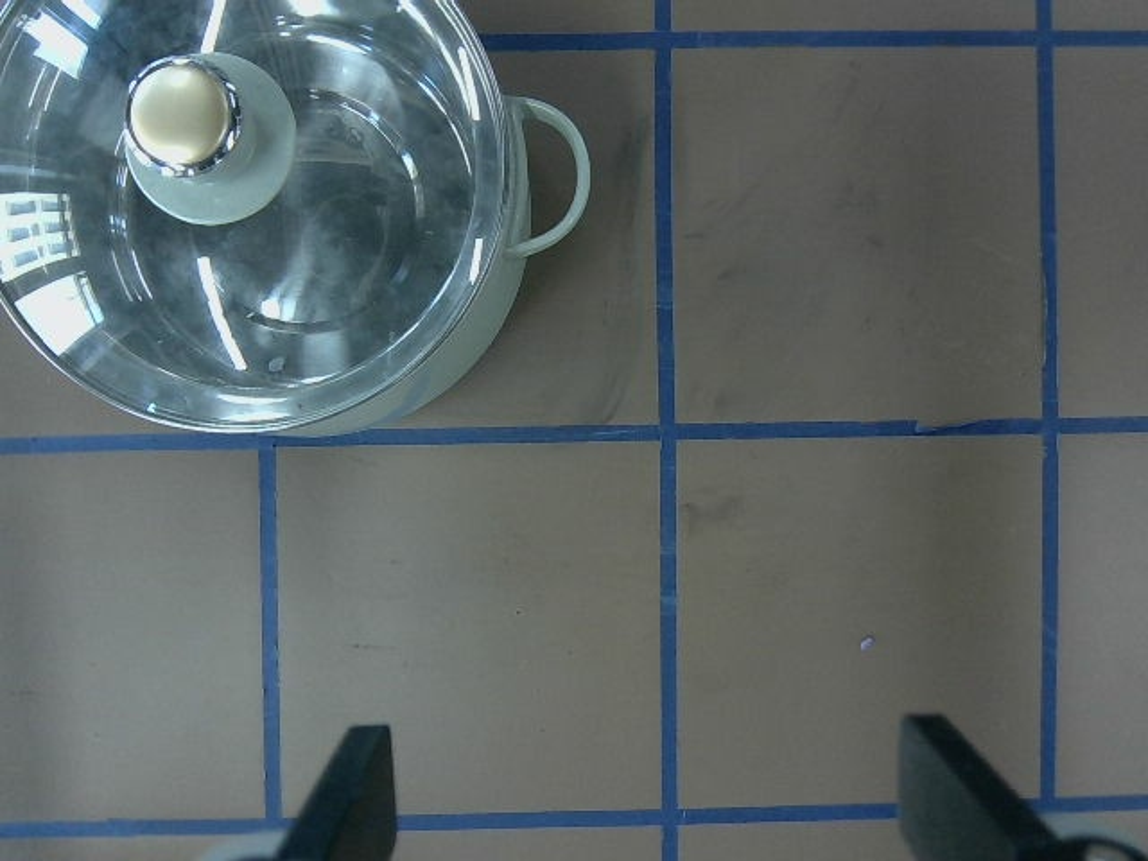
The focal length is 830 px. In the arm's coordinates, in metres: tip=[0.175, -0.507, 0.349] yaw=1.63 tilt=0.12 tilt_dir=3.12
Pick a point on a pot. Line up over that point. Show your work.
Pot: pixel (264, 198)
Spot straight below the gripper: (595, 542)
Error right in the image: about -0.137 m
Error up in the image: about 0.159 m
Image right, in the arm's axes = (cos(yaw), sin(yaw)) = (cos(1.63), sin(1.63)) = (-0.059, 0.998)
Image up, in the arm's axes = (-sin(yaw), cos(yaw)) = (-0.998, -0.059)
Move = error right * image right + error up * image up = -0.137 * (-0.059, 0.998) + 0.159 * (-0.998, -0.059) = (-0.151, -0.146) m
Target = tip + move = (0.175, -0.507) + (-0.151, -0.146) = (0.024, -0.653) m
Length of the move = sqrt((-0.151)^2 + (-0.146)^2) = 0.210 m
Already lined up (within 0.02 m)? 0.210 >= 0.02, so no
